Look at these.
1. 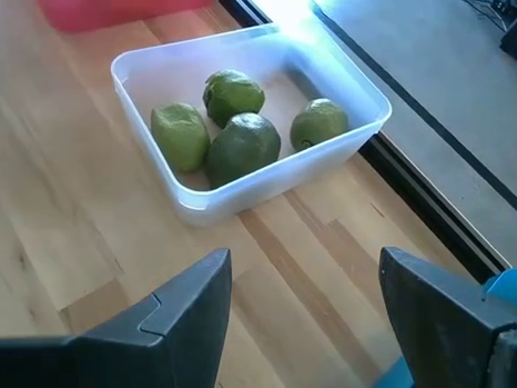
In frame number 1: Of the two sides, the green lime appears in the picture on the left.
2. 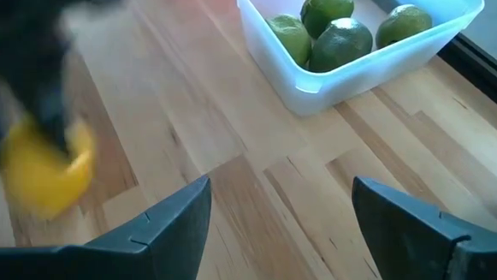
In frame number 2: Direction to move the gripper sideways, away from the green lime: left.
